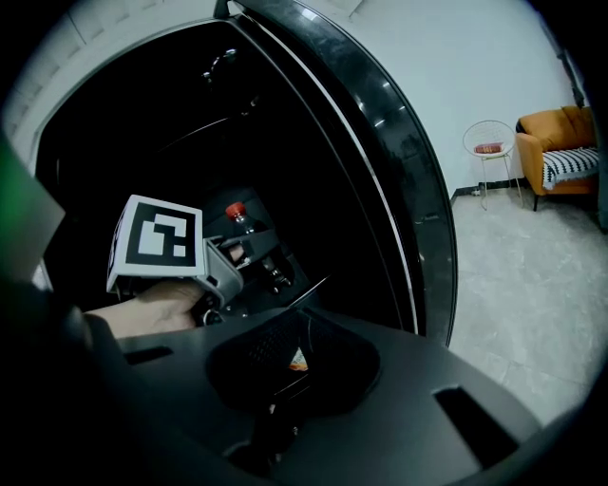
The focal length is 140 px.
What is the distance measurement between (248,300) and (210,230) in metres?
0.23

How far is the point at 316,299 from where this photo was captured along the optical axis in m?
0.42

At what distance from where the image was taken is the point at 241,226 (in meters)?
0.21

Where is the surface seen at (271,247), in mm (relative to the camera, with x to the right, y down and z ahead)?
(-45, 9, 191)

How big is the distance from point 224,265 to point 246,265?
0.04 metres

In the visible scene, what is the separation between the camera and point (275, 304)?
0.40 metres

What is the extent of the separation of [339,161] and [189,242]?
147 mm

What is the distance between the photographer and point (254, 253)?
0.16m

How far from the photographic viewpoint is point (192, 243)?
3.94 inches

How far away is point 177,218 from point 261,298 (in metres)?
0.35

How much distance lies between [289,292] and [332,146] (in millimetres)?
392

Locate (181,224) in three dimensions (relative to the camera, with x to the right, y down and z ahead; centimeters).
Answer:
(-10.3, -1.4, 9.9)

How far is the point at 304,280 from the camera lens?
0.43 metres

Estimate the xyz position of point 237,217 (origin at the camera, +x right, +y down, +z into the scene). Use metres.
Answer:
(-0.103, -0.035, 0.210)

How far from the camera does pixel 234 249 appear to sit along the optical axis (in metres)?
0.15

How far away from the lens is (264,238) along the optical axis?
0.607ft

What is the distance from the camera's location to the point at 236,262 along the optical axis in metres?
0.15
